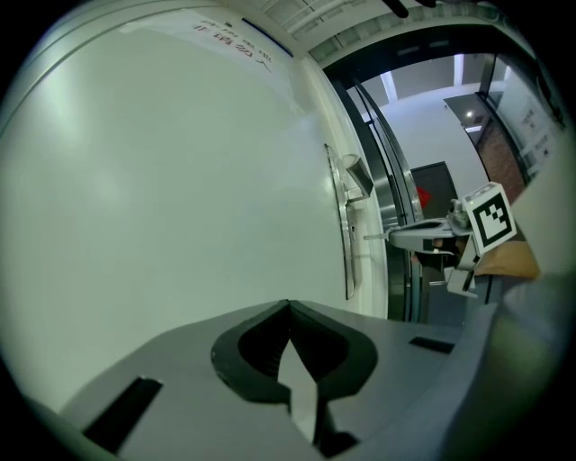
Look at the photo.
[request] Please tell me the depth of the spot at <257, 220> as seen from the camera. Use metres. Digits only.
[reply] 0.115
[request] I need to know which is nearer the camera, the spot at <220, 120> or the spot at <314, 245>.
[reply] spot at <220, 120>
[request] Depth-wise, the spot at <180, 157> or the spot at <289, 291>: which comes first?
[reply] spot at <180, 157>
